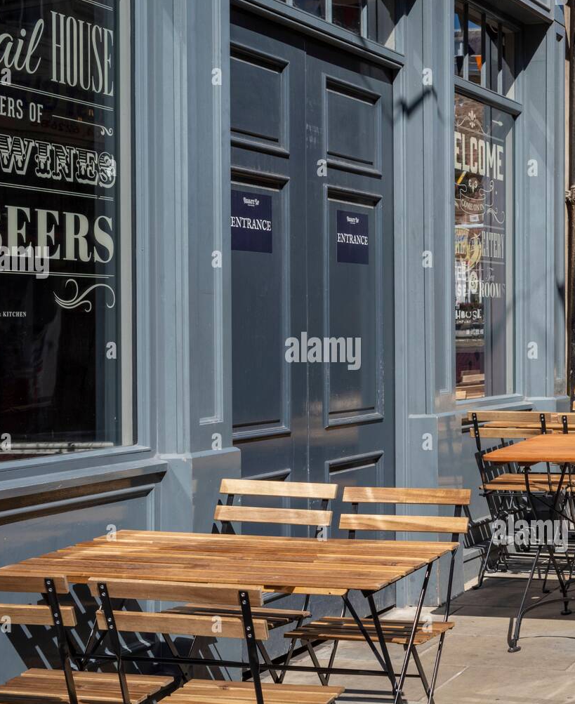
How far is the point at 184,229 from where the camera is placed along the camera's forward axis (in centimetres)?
562

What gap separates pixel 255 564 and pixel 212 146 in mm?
2210

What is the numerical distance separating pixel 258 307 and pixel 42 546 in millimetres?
2216

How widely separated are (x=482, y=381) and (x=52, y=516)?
5.25 metres

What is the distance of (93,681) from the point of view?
14.1 ft

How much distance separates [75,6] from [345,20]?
8.72 ft

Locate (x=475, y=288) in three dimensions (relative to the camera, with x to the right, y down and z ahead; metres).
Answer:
(1.40, -0.47, 9.42)

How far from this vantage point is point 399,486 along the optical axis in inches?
323

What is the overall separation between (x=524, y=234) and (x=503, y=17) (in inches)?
67.1

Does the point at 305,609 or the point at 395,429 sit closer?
the point at 305,609

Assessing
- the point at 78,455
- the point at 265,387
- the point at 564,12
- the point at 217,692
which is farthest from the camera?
the point at 564,12

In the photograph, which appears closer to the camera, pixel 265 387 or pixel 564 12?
pixel 265 387

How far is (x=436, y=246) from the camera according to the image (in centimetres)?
834

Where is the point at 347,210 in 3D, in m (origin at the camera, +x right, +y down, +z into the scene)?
(0.36, -0.85, 7.61)

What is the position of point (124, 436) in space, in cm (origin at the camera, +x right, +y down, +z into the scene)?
(-71, 37, 553)

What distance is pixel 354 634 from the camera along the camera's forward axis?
16.4 ft

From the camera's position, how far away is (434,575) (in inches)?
313

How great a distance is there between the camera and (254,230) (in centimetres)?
659

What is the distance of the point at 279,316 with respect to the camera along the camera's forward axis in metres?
6.84

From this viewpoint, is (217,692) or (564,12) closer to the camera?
(217,692)

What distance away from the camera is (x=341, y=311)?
755 centimetres

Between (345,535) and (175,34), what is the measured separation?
3.16 m

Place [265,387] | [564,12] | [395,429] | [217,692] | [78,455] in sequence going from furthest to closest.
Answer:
[564,12], [395,429], [265,387], [78,455], [217,692]
